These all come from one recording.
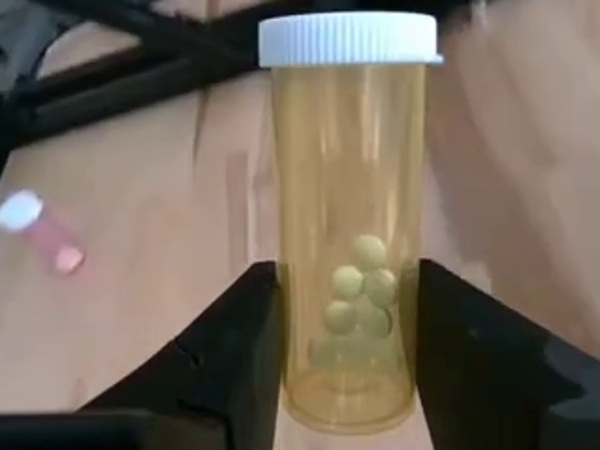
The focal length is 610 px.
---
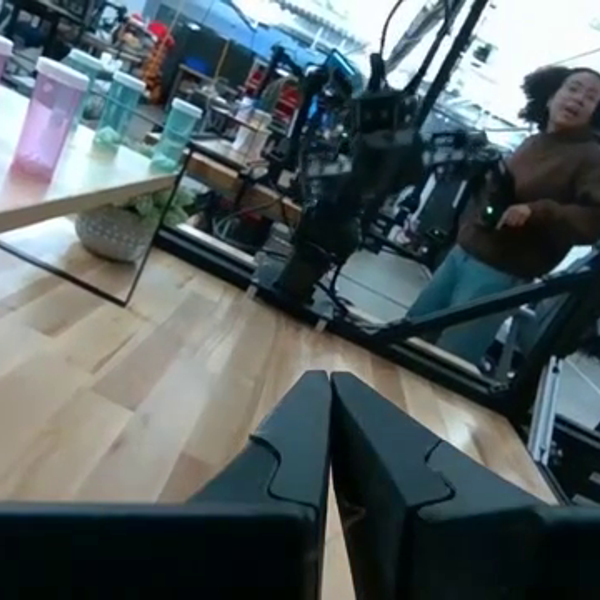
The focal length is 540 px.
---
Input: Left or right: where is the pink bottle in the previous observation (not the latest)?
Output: Left
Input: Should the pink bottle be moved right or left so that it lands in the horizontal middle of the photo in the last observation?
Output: Right
